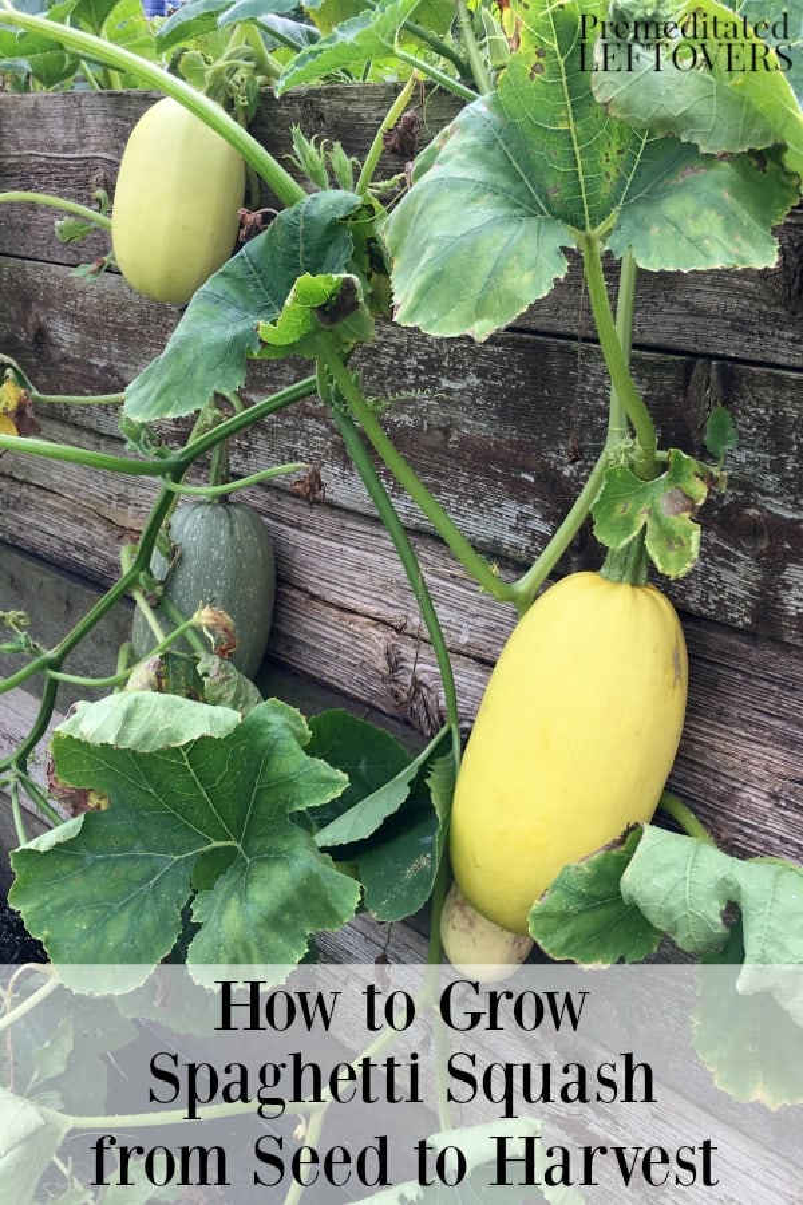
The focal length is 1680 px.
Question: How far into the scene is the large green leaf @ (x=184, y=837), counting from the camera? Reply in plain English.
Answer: That's 112.0 cm.

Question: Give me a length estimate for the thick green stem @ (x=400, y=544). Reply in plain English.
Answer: I make the thick green stem @ (x=400, y=544) about 29.3 cm.

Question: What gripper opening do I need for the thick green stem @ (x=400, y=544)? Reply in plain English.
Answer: Around 0.9 cm across.

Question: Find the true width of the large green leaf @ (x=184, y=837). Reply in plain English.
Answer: Maybe 21.9 cm.

